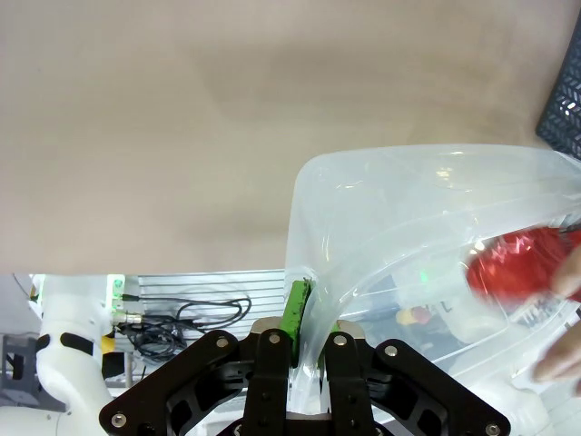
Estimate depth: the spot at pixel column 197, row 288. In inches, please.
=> 26.1 in.
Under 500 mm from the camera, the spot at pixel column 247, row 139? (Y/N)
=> Y
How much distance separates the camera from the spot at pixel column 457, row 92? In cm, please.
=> Its depth is about 34.0 cm.
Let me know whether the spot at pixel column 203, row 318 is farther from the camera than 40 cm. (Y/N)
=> Y
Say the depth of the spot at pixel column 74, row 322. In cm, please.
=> Depth: 42.3 cm.
